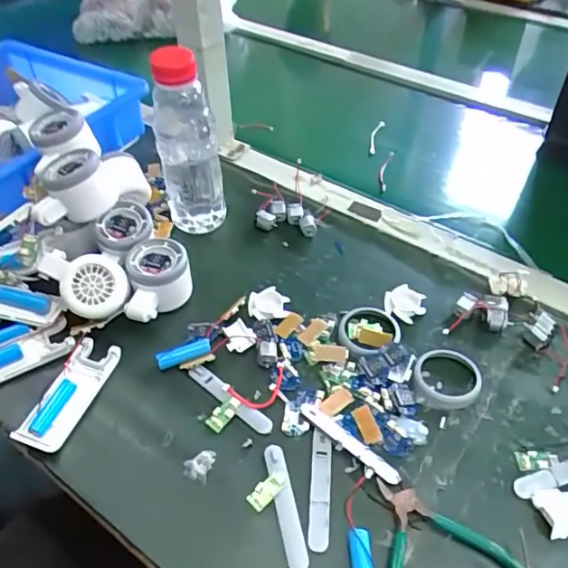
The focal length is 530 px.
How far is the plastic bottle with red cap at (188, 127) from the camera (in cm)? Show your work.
Opposite edges: (171, 45), (200, 234)
Real span: about 19.8 cm
Apparent span = sqrt((200 - 171)^2 + (234 - 45)^2) = 191 px
Distance from the camera = focal length * real span / apparent span = 530 * 19.8 / 191 = 54.9 cm
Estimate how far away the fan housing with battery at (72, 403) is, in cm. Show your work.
Opposite edges: (113, 345), (34, 449)
Real span: about 11.3 cm
Apparent span = sqrt((113 - 34)^2 + (449 - 345)^2) = 131 px
Distance from the camera = focal length * real span / apparent span = 530 * 11.3 / 131 = 45.7 cm
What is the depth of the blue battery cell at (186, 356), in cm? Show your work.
Opposite edges: (157, 363), (210, 344)
Real span: about 5.2 cm
Apparent span = sqrt((210 - 157)^2 + (363 - 344)^2) = 56 px
Distance from the camera = focal length * real span / apparent span = 530 * 5.2 / 56 = 49.2 cm
